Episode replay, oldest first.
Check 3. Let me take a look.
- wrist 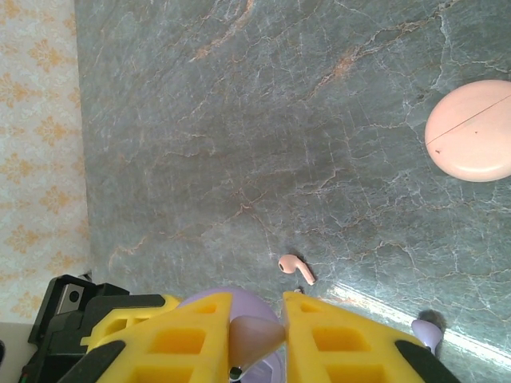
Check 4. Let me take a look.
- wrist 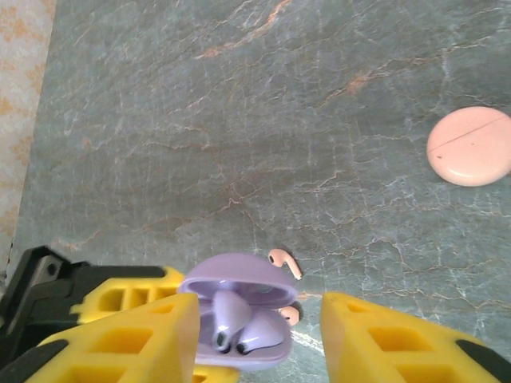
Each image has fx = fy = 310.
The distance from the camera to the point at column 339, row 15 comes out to 26.1 cm.
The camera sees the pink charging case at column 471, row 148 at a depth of 18.7 cm.
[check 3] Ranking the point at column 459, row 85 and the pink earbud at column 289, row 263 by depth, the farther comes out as the pink earbud at column 289, row 263.
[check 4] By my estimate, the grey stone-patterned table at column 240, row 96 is 30.8 cm from the camera.
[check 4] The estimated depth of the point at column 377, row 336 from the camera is 6.9 cm.
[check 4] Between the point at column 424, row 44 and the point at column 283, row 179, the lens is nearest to the point at column 424, row 44.
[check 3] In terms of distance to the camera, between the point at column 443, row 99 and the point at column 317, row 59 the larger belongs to the point at column 317, row 59.
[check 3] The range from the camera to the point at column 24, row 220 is 61.3 cm.
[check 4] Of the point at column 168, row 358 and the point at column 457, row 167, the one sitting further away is the point at column 457, row 167.
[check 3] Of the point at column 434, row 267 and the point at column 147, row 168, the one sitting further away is the point at column 147, row 168.
